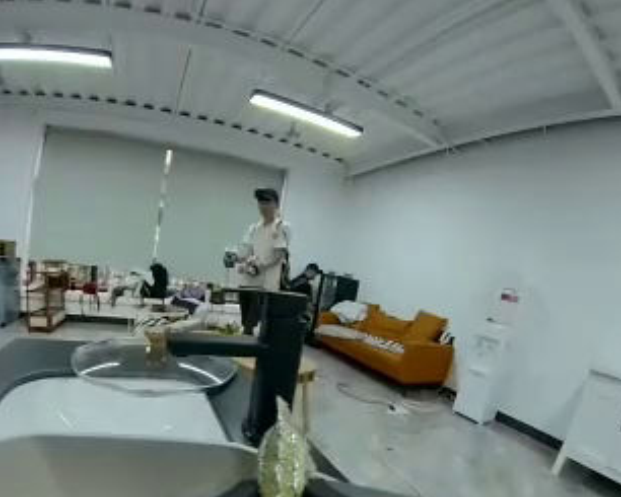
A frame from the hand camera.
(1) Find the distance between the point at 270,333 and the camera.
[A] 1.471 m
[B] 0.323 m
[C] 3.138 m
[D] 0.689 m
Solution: B
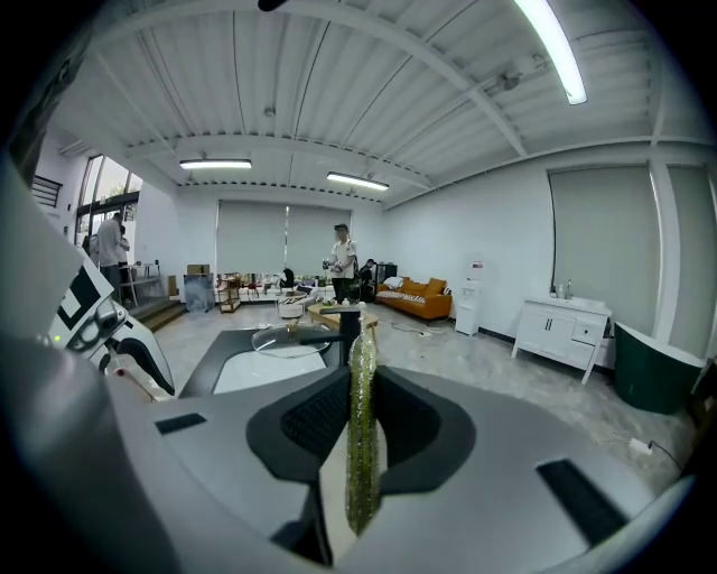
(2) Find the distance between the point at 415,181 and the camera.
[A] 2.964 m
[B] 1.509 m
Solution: A
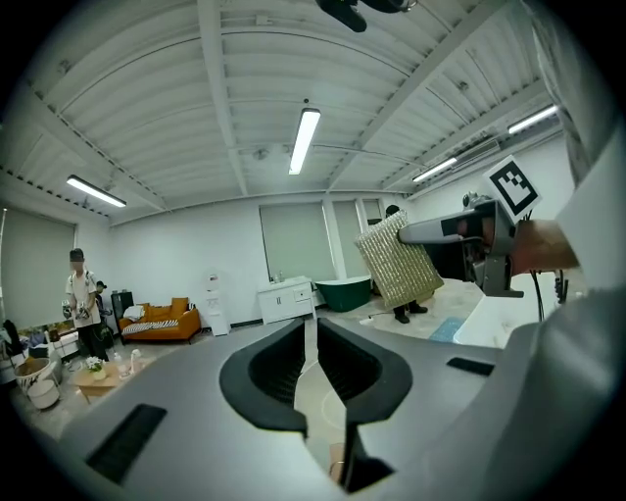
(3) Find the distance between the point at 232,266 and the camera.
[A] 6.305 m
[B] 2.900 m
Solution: B
